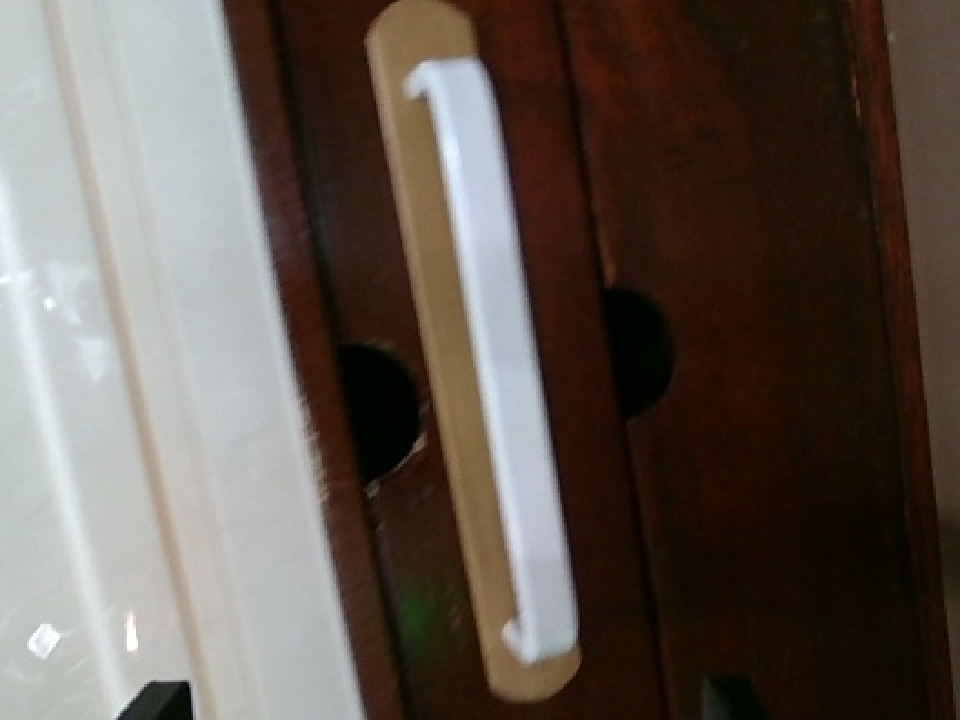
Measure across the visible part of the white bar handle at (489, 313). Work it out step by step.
Actual span ≈ 15.8 cm
Edge pixels: (444, 60), (551, 657)
Apparent span = sqrt((551 - 444)^2 + (657 - 60)^2) = 607 px
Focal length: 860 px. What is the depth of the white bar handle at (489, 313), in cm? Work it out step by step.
Distance from the camera = focal length * actual span / apparent span = 860 * 15.8 / 607 = 22.4 cm
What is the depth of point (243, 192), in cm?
22.7
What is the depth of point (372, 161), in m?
0.235
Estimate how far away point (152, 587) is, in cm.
23.3
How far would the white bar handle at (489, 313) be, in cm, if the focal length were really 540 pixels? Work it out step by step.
Distance from the camera = focal length * actual span / apparent span = 540 * 15.8 / 607 = 14.1 cm
